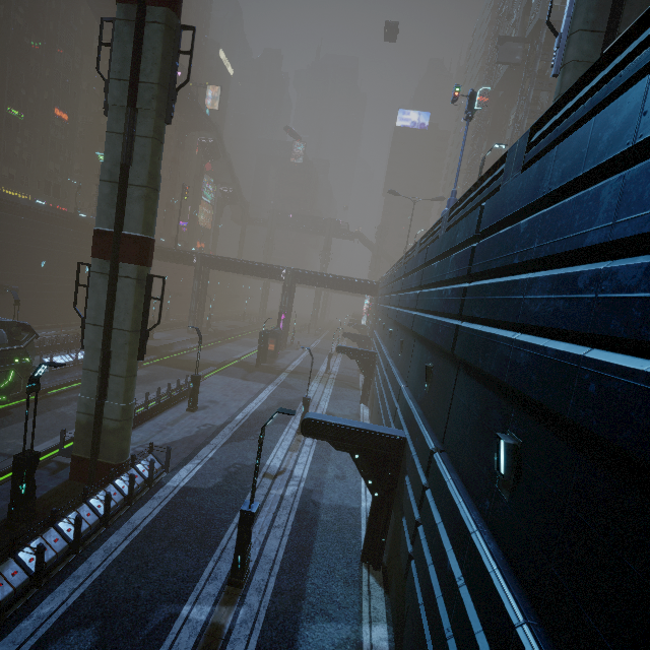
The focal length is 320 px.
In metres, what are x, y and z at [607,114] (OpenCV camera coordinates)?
(3.20, -2.39, 3.68)

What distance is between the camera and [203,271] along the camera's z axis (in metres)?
50.5

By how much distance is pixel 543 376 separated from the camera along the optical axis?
401cm

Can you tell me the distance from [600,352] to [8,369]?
2666 cm

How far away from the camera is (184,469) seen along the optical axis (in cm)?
1533

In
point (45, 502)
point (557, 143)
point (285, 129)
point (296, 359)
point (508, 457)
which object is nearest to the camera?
point (508, 457)

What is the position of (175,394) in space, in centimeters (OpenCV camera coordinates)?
(-1031, 479, 2238)

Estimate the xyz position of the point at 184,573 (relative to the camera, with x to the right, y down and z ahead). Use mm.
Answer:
(-4362, 7700, 10078)

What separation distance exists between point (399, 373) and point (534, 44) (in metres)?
43.9

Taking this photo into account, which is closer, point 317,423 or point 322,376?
point 317,423

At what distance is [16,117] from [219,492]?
55397 mm

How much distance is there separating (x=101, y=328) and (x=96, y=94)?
72.3 m

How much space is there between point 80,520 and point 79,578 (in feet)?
4.92

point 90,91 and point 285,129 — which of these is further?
point 285,129

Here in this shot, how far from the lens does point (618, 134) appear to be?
11.4 feet

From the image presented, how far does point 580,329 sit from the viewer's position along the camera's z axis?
3.51 m

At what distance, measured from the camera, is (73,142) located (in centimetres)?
5100

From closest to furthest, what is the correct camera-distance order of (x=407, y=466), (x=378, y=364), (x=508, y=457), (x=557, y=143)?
(x=508, y=457), (x=557, y=143), (x=407, y=466), (x=378, y=364)

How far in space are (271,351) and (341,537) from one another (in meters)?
30.4

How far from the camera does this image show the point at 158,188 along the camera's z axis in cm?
1237

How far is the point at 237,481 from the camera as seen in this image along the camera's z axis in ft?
49.5

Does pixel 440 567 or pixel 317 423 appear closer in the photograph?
pixel 440 567

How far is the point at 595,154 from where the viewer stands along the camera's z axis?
12.4 feet
